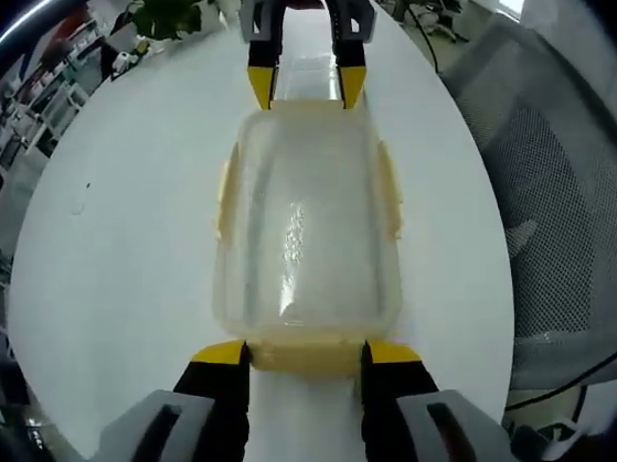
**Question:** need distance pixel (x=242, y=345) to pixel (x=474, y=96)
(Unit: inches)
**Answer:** Approximately 15.9 inches.

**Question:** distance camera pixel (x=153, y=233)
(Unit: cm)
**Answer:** Somewhere near 21.0 centimetres.

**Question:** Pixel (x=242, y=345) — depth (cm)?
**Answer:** Close to 9.8 centimetres.

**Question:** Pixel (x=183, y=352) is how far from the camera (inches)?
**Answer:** It's roughly 6.4 inches from the lens.

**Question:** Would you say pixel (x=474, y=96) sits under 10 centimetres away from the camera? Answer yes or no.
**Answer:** no

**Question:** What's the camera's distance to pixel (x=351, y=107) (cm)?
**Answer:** Roughly 17.5 centimetres.

